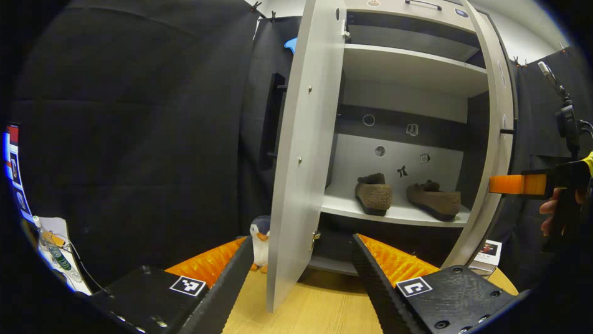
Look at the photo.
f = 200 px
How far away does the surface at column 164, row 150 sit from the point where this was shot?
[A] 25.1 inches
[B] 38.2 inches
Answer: [A] 25.1 inches
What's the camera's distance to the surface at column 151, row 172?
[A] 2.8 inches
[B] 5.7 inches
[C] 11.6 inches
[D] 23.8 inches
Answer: [D] 23.8 inches
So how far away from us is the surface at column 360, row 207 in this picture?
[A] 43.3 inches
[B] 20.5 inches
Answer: [B] 20.5 inches
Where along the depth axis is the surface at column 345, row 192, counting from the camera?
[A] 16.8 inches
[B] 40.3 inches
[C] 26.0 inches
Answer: [C] 26.0 inches
